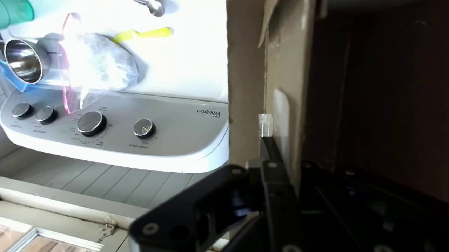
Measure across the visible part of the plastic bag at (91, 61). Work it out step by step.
Real size: about 18.6 cm
Opposite edges: (66, 63), (134, 58)
Size in pixels = sqrt((134 - 66)^2 + (63 - 58)^2) = 68 px
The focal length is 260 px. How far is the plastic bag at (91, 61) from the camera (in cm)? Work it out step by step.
Depth = focal length * real size / size in pixels = 260 * 18.6 / 68 = 71.1 cm
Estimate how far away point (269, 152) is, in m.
0.144
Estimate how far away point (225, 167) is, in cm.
12.2
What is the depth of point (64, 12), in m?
0.681
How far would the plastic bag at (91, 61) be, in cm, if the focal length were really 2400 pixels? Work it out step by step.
Depth = focal length * real size / size in pixels = 2400 * 18.6 / 68 = 656.5 cm
